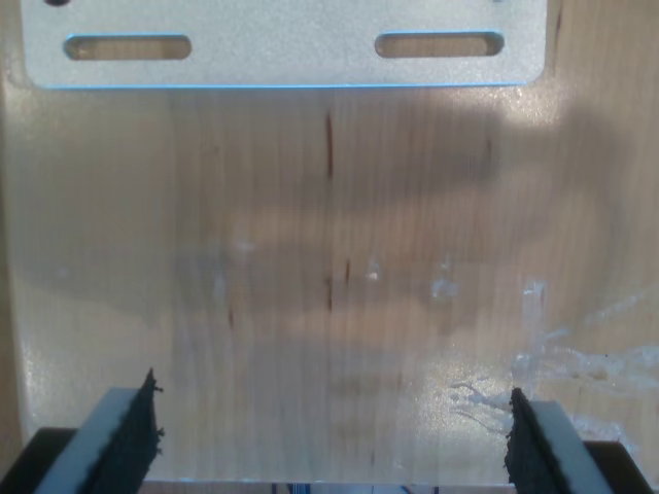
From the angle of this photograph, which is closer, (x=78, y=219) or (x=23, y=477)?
(x=23, y=477)

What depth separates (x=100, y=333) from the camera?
16.5 centimetres

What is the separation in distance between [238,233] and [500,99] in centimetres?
7.2

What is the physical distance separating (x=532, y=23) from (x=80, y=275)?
0.414 ft

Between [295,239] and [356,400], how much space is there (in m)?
0.047

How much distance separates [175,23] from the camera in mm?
146

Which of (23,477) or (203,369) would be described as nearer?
(23,477)

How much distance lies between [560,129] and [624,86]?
0.017 meters

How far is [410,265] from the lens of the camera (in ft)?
0.526

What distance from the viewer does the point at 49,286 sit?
163 millimetres

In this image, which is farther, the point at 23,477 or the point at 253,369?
the point at 253,369

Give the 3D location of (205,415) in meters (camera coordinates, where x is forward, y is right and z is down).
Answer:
(0.170, -0.036, 0.046)

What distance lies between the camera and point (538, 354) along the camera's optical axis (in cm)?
16.5

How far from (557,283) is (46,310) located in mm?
132

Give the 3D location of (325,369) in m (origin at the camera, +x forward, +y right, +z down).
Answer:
(0.167, -0.003, 0.033)

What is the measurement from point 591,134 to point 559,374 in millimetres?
62

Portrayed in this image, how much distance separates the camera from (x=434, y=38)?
14.6cm

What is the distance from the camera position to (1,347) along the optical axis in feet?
0.547

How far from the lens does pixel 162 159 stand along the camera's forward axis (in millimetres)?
155

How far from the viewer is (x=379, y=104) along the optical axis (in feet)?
0.496

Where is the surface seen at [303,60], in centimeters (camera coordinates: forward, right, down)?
(14.7, -0.8, -4.3)
